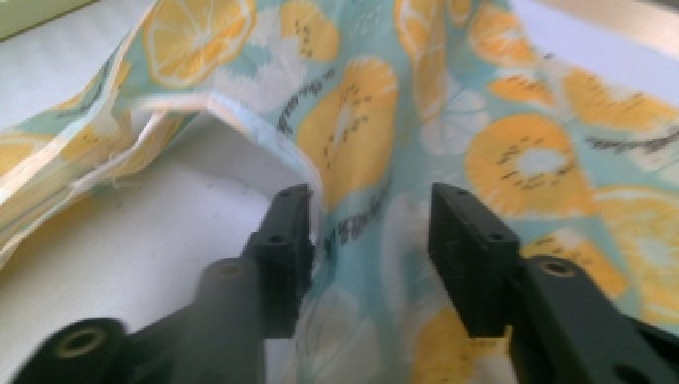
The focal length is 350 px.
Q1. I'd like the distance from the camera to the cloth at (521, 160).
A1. Approx. 5 in

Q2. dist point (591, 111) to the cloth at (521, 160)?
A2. Approx. 3 in

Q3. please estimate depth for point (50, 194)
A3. Approx. 4 in

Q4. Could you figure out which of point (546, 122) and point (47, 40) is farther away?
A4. Point (47, 40)

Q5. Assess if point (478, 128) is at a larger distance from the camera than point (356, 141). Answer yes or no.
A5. Yes

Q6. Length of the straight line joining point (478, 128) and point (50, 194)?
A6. Approx. 6 in

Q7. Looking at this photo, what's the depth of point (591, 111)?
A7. Approx. 6 in

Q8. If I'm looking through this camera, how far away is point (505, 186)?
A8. Approx. 5 in

